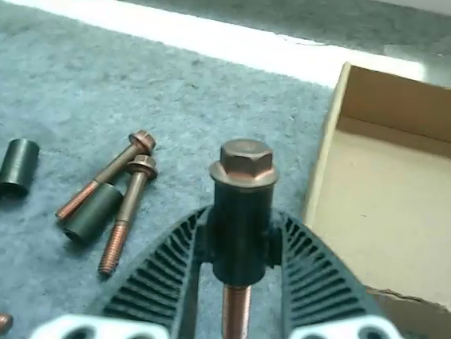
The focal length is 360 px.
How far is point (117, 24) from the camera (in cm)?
34.7
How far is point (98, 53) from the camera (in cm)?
31.7
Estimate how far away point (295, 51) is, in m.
0.344
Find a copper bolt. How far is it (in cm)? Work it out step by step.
Location: (142, 167)
Endpoints: (98, 269), (148, 155)
Size in pixels = sqrt((148 - 98)**2 + (269 - 155)**2) = 124 px
Physical size ~ 7.2 cm
Depth = focal length * physical size / size in pixels = 360 * 7.2 / 124 = 20.9 cm
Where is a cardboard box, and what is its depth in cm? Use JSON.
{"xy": [406, 202], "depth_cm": 24.4}
